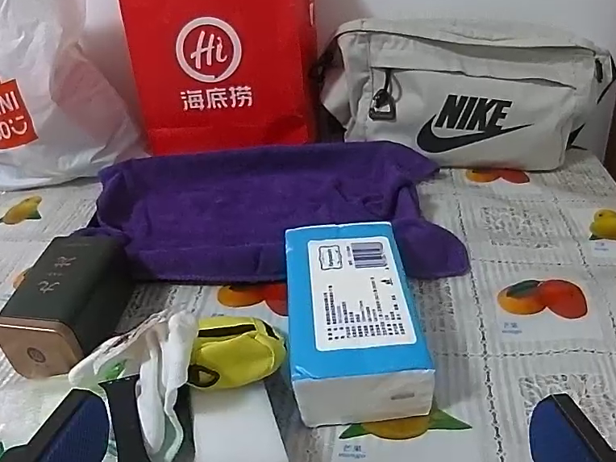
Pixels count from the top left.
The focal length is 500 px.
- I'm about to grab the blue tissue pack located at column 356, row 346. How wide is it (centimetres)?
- About 8.5 centimetres across.
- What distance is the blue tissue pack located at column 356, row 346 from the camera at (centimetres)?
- 30.5 centimetres or so.
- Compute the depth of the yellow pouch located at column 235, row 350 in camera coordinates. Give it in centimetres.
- 29.4 centimetres from the camera.
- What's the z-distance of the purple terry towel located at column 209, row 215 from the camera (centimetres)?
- Estimated at 53.3 centimetres.
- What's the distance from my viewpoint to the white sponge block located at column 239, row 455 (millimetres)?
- I'd estimate 271 millimetres.
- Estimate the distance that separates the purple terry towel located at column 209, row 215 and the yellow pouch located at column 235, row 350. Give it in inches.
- Roughly 10.6 inches in a straight line.
